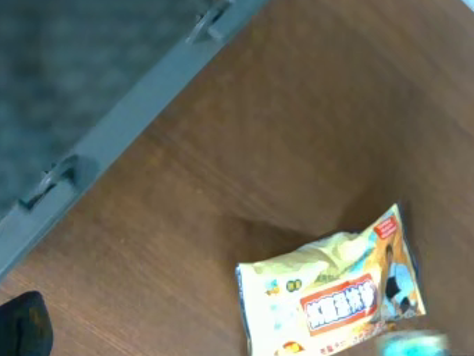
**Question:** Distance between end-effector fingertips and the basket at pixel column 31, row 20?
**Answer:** around 43.7cm

